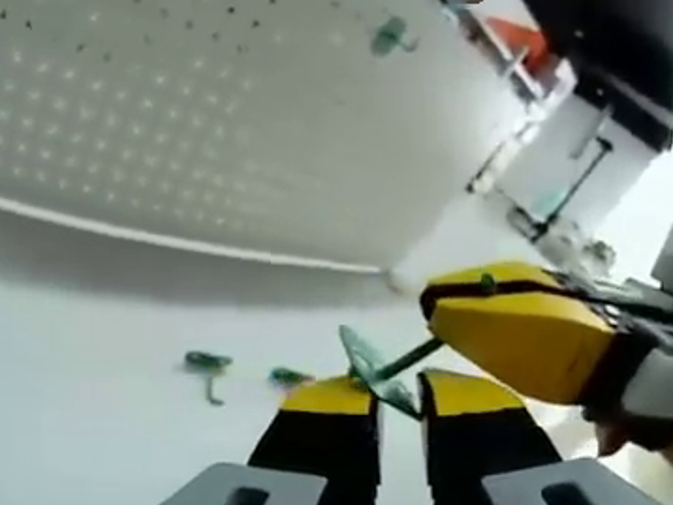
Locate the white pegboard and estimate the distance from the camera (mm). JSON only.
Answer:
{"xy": [166, 81], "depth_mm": 294}

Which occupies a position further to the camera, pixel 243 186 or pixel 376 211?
pixel 376 211

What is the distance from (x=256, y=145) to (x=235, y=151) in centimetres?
2.2

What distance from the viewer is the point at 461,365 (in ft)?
1.966

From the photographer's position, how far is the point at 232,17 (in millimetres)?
278

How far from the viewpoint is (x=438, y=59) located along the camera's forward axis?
1.331 ft

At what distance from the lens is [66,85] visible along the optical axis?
0.251m

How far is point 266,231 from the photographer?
1.614 ft

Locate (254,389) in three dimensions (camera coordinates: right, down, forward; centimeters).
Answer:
(-7.9, 13.0, 35.7)

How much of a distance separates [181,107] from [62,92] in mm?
112

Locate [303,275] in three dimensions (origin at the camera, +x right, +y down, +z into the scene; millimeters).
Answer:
(-46, 32, 552)

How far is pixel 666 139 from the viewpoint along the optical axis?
382.9 centimetres

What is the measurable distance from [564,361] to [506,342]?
1.7 cm

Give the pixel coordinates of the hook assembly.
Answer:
[371,355]

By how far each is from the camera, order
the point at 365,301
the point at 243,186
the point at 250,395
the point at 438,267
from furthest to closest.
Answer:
the point at 438,267 > the point at 365,301 > the point at 243,186 > the point at 250,395

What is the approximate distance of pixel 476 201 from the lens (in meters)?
1.881

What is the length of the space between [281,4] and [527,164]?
5.198 metres

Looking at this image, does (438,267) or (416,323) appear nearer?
(416,323)

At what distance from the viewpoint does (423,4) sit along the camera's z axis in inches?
13.47
